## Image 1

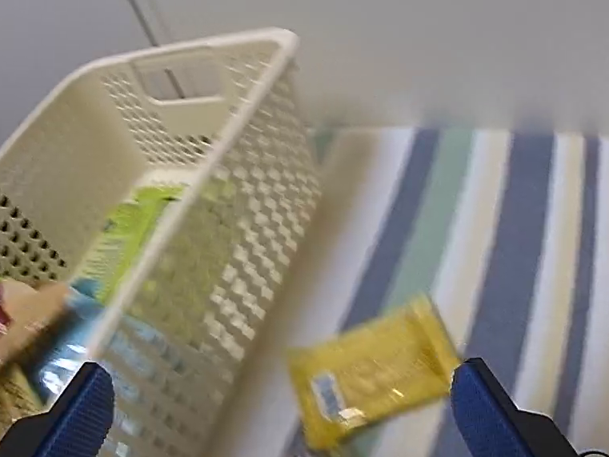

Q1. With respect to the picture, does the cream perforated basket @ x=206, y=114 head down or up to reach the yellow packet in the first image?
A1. down

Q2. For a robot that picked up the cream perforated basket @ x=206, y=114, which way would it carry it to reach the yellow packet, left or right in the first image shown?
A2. right

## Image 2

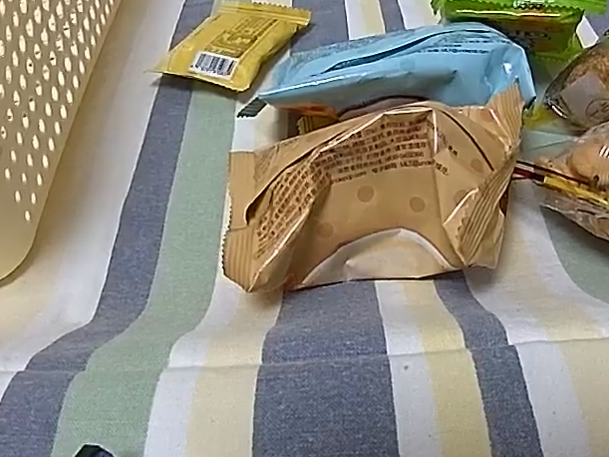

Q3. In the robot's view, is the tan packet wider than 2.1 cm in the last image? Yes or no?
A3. yes

